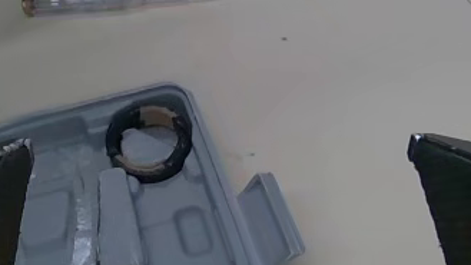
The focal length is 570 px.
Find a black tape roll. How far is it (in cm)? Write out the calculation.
Position in the image: (141, 115)
Opposite edges: (106, 143), (191, 143)
Apparent size = 191 - 106 = 85 px
Real size: about 4.4 cm
Distance from the camera = focal length * real size / apparent size = 570 * 4.4 / 85 = 29.5 cm
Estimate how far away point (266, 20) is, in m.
0.373
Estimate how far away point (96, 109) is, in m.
0.310
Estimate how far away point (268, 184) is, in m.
0.252
